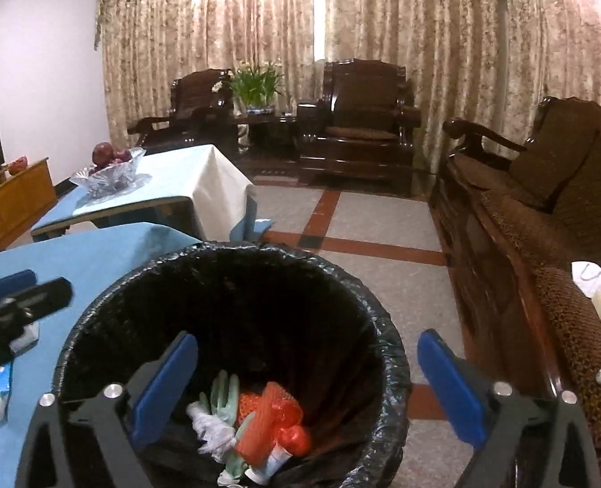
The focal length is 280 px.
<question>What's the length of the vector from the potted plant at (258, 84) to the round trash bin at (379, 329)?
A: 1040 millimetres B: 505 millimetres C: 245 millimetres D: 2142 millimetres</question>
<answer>D</answer>
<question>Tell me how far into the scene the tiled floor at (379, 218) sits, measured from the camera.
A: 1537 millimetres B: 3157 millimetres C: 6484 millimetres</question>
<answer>A</answer>
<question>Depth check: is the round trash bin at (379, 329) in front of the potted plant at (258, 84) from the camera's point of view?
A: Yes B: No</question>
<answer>A</answer>
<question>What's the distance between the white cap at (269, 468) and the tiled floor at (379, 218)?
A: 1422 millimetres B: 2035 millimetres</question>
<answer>A</answer>
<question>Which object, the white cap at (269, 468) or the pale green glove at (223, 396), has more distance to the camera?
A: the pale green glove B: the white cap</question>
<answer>A</answer>
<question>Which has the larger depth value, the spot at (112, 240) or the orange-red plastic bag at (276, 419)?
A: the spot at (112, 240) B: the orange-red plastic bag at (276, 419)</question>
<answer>A</answer>
